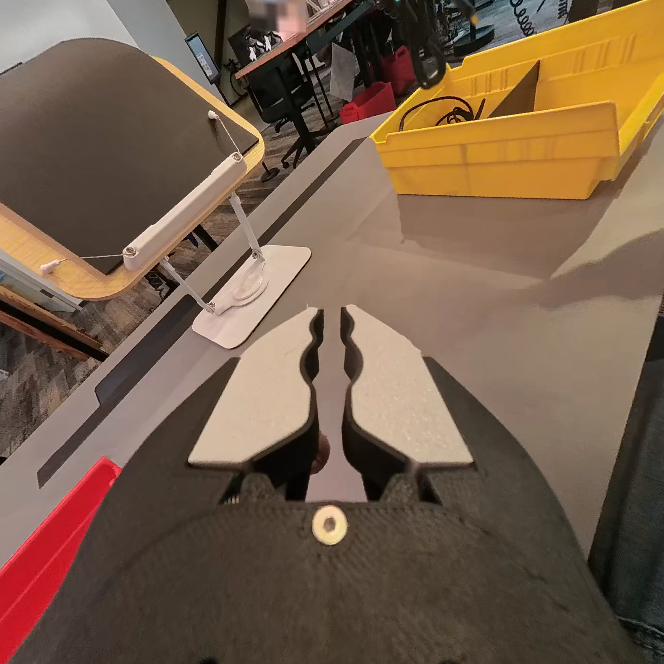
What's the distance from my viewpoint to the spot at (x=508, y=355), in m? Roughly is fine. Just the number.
0.25
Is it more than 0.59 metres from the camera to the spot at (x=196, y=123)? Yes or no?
no
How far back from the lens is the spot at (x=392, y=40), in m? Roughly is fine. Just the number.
2.90
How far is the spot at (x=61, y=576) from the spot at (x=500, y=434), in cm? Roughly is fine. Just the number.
38
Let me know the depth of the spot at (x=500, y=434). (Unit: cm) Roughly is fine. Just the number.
7
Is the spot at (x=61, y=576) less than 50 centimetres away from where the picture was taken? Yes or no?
yes
